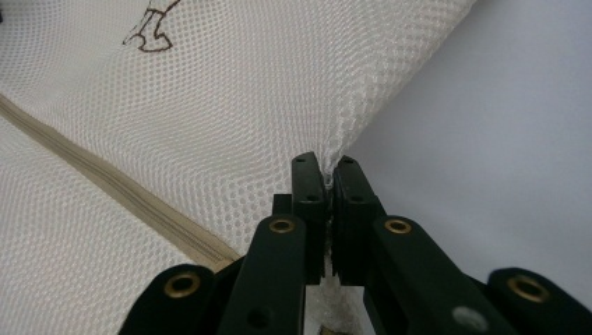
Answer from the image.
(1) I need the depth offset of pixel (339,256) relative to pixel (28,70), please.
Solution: Roughly -167 millimetres.
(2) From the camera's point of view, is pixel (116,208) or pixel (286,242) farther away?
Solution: It would be pixel (116,208).
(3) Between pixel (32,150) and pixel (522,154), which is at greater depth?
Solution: My answer is pixel (32,150).
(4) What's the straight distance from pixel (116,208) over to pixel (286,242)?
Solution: Just about 131 millimetres.
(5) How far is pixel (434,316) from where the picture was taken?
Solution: Around 47 millimetres.
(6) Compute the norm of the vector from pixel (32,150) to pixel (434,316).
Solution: Straight line: 251 millimetres.
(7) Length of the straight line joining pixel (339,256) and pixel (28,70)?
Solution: Close to 304 millimetres.
